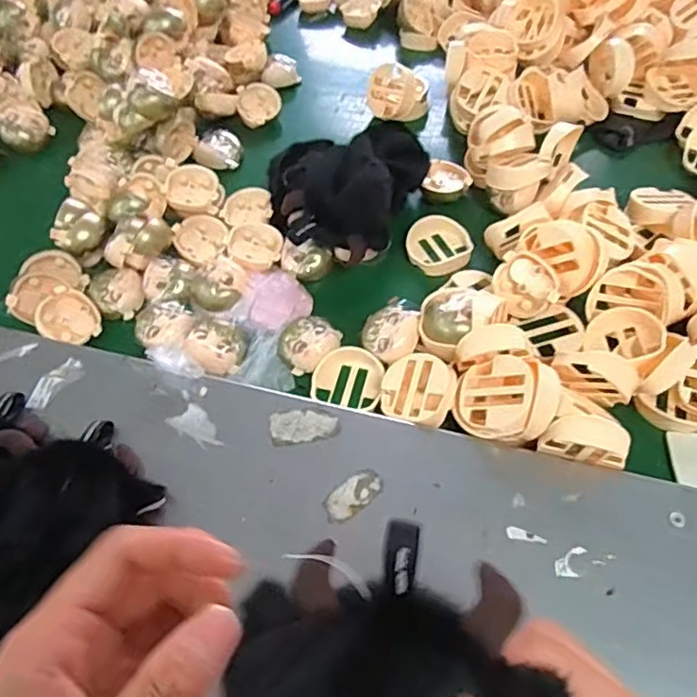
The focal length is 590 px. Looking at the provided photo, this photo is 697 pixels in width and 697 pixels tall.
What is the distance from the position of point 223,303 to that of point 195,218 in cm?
10.2

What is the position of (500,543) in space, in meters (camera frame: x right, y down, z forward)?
(0.093, 0.120, 0.362)

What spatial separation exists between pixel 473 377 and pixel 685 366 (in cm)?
14.3

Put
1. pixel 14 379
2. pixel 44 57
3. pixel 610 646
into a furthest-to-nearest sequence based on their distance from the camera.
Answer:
pixel 44 57 > pixel 14 379 > pixel 610 646

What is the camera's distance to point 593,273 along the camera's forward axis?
44.2cm

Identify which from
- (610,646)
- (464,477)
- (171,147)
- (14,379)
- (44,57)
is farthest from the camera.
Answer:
(44,57)

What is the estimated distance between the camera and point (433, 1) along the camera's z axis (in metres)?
0.71

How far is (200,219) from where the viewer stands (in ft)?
1.79

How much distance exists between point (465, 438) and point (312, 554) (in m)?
0.21

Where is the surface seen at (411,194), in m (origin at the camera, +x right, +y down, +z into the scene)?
(0.060, -0.148, 0.564)

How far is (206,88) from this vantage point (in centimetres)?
62.6

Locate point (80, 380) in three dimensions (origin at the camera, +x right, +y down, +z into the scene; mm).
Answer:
(-202, 24, 443)

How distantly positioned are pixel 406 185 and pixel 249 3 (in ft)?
1.27

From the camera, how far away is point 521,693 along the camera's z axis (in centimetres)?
18.4

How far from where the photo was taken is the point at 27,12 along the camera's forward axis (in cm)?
67.0

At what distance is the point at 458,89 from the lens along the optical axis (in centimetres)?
59.2

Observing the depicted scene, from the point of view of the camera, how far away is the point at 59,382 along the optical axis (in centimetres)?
44.1

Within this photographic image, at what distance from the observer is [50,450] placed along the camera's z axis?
36.2 centimetres

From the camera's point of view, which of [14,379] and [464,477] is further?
[14,379]

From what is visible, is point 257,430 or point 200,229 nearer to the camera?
point 257,430

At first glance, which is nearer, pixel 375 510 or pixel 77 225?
pixel 375 510

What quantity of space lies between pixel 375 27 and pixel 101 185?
0.42 m
